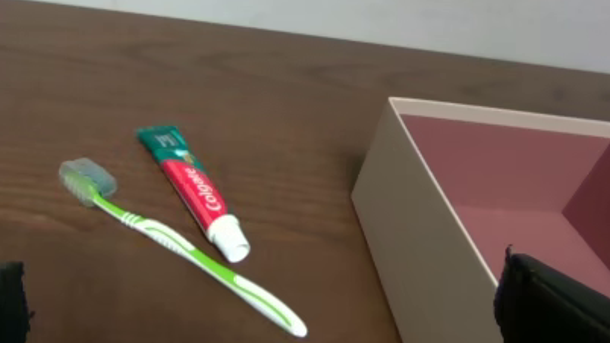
left or right of the gripper, the toothbrush at pixel (88, 181)?

left

Is the toothpaste at pixel (163, 140) leftwards compared to the claw?

Yep.

What is the remaining forward travel for the fingers to reach the toothbrush at pixel (88, 181) (inches)?

7.8

Given the gripper's current pointing direction, how far ahead of the fingertips is the toothpaste at pixel (163, 140) (inches)?

10.1

